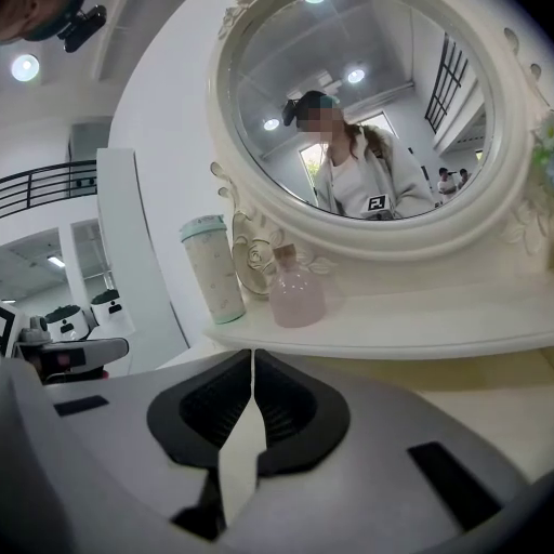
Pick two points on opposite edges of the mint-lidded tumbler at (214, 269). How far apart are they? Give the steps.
True size ~ 6.7 cm
Endpoints: (196, 276), (233, 263)
Apparent size = sqrt((233 - 196)**2 + (276 - 263)**2) = 39 px
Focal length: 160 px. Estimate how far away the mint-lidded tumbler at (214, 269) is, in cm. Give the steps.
Depth = focal length * true size / apparent size = 160 * 6.7 / 39 = 27.5 cm
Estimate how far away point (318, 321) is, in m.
0.199
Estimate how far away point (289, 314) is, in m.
0.208
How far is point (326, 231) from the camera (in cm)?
21.1
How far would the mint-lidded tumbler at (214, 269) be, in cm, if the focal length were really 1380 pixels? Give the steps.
Depth = focal length * true size / apparent size = 1380 * 6.7 / 39 = 237.1 cm
